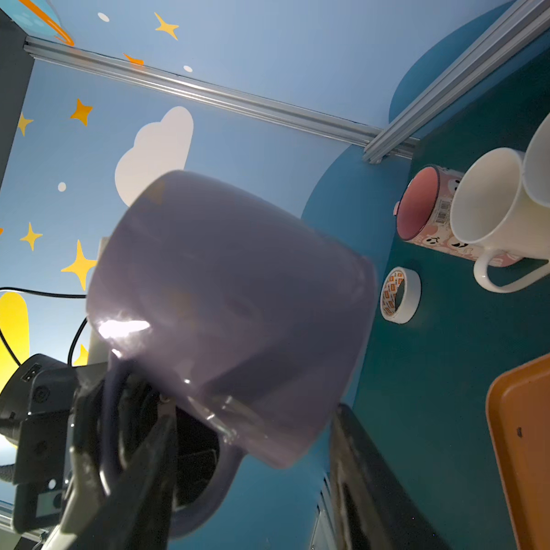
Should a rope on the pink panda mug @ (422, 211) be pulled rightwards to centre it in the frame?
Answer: No
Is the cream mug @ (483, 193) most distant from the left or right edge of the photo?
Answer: Left
